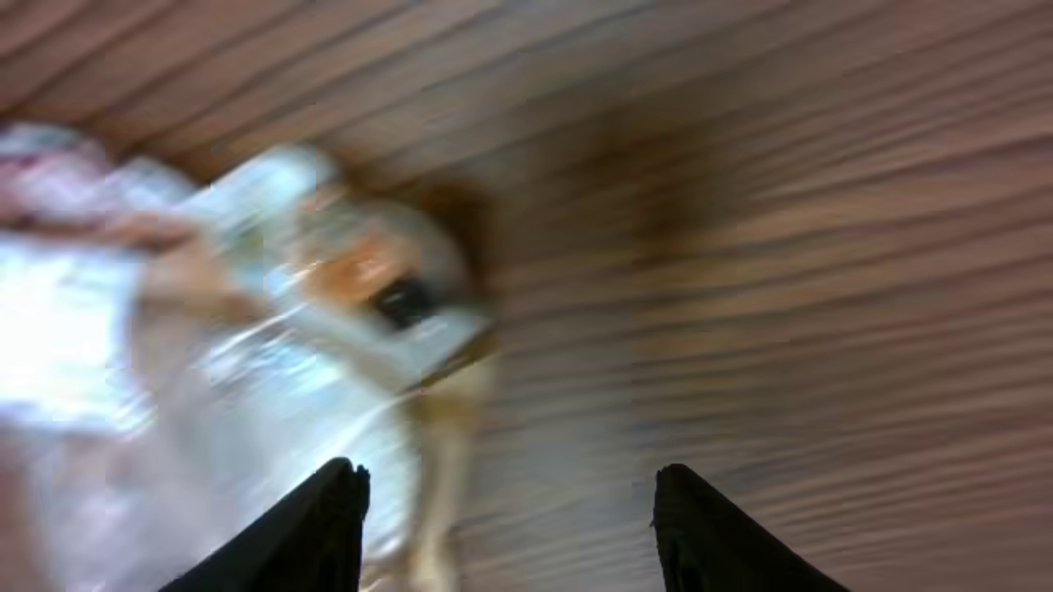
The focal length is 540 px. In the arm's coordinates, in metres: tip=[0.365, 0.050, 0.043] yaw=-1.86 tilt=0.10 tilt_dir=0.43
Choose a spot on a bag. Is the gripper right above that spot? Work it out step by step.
Bag: at (196, 296)
Where the gripper would land: (535, 363)
Error right in the picture ≈ -0.086 m
Error up in the picture ≈ 0.018 m
Picture right, in the arm's axes = (cos(yaw), sin(yaw)) = (cos(-1.86), sin(-1.86)) = (-0.285, -0.958)
Picture up, in the arm's axes = (-sin(yaw), cos(yaw)) = (0.958, -0.285)
Move = error right × picture right + error up × picture up = -0.086 × (-0.285, -0.958) + 0.018 × (0.958, -0.285) = (0.042, 0.077) m
Target = tip + move = (0.365, 0.050) + (0.042, 0.077) = (0.407, 0.127) m
Length of the move = √(0.042² + 0.077²) = 0.088 m
Lined up (within 0.02 m)? 0.088 ≥ 0.02, so no
